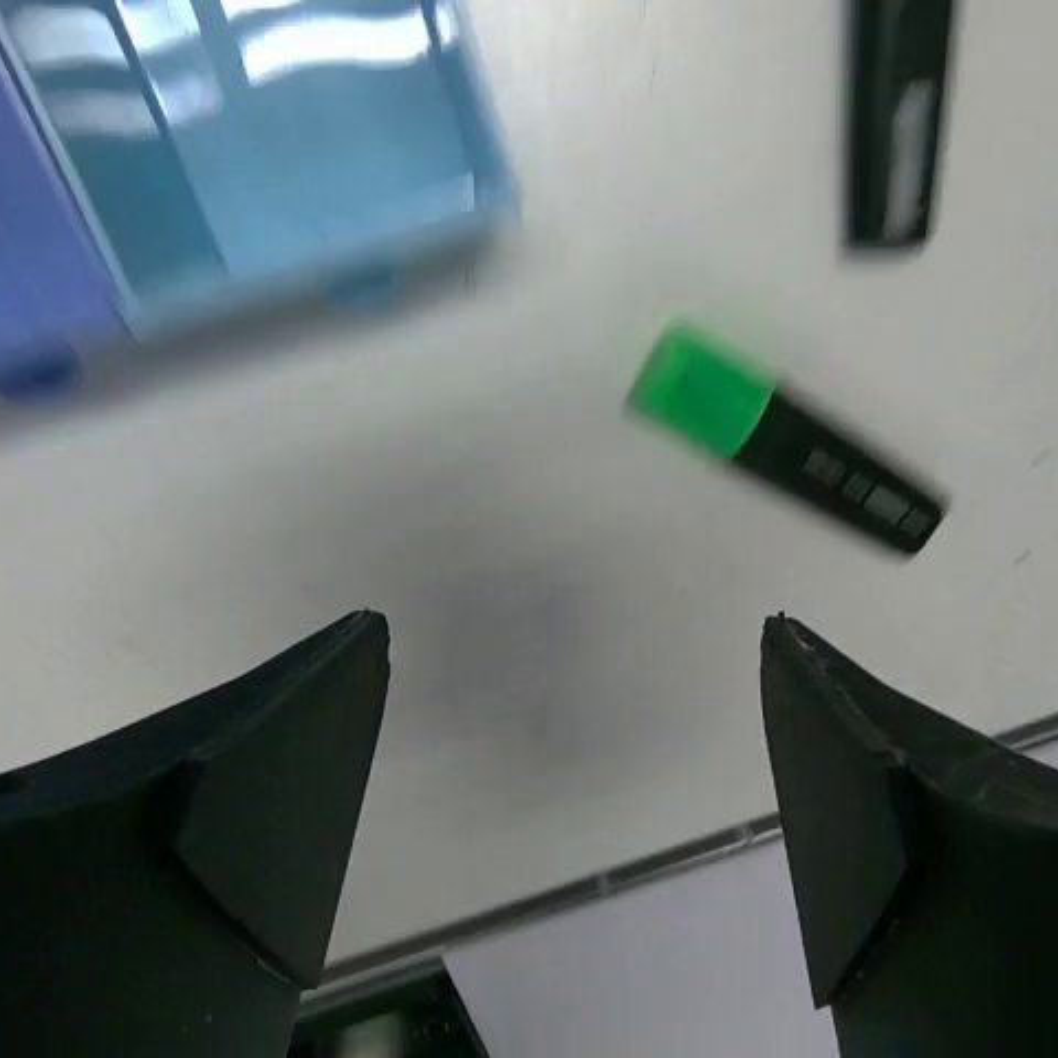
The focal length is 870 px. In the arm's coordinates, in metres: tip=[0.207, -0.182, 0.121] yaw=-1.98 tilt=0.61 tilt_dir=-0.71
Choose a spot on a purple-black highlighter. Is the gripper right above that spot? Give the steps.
Purple-black highlighter: pixel (898, 122)
Where the gripper would land: (509, 486)
Offset right in the picture ≈ 0.102 m
Offset up in the picture ≈ 0.097 m
Picture right, in the arm's axes = (cos(yaw), sin(yaw)) = (cos(-1.98), sin(-1.98)) = (-0.398, -0.917)
Picture up, in the arm's axes = (-sin(yaw), cos(yaw)) = (0.917, -0.398)
Move = offset right · picture right + offset up · picture up = 0.102 · (-0.398, -0.917) + 0.097 · (0.917, -0.398) = (0.048, -0.132) m
New position = tip + move = (0.207, -0.182) + (0.048, -0.132) = (0.255, -0.314) m
Distance to move = √(0.048² + (-0.132)²) = 0.140 m
Lined up (within 0.02 m)? 0.140 ≥ 0.02, so no
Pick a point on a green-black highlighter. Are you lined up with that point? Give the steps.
Green-black highlighter: pixel (783, 433)
Where the gripper would land: (509, 486)
Offset right in the picture ≈ 0.076 m
Offset up in the picture ≈ 0.016 m
Picture right, in the arm's axes = (cos(yaw), sin(yaw)) = (cos(-1.98), sin(-1.98)) = (-0.398, -0.917)
Picture up, in the arm's axes = (-sin(yaw), cos(yaw)) = (0.917, -0.398)
Move = offset right · picture right + offset up · picture up = 0.076 · (-0.398, -0.917) + 0.016 · (0.917, -0.398) = (-0.016, -0.076) m
New position = tip + move = (0.207, -0.182) + (-0.016, -0.076) = (0.191, -0.258) m
Distance to move = √((-0.016)² + (-0.076)²) = 0.078 m
Lined up (within 0.02 m)? 0.078 ≥ 0.02, so no
